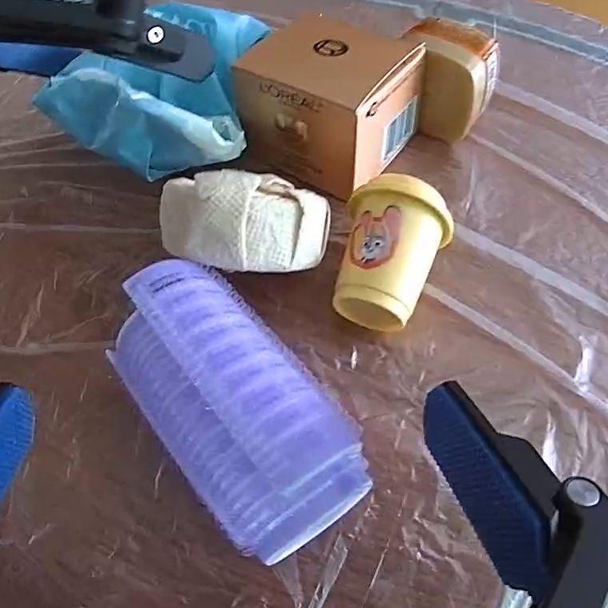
**Question:** Does the yellow cup have a width smaller than 2 inches? True or false?
**Answer:** true

**Question:** Which way does the cardboard box @ (328, 95) have to go in the picture to reach the yellow cup? Up or down?
**Answer:** down

**Question:** Move the yellow cup, not the camera: which way, horizontally, gets it centred in the image?
**Answer:** left

